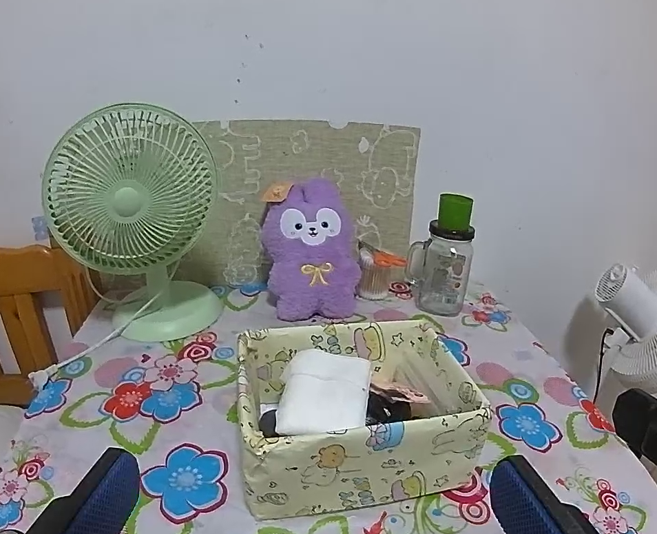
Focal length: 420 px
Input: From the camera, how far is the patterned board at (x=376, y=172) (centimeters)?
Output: 70.5 centimetres
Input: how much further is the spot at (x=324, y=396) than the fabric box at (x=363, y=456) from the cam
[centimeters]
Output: 4.4 centimetres
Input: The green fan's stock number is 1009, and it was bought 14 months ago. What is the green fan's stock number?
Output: The green fan's stock number is 1009.
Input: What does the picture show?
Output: A table with a floral cloth holds a green fan, a purple plush toy, a glass jar with a handle and a cartoon-print box of items, with gripper parts at the lower edge.
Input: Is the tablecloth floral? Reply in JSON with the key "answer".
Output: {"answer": "yes"}
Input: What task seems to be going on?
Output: Sorting items in a box
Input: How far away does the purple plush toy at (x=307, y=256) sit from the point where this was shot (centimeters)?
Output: 61.2 centimetres
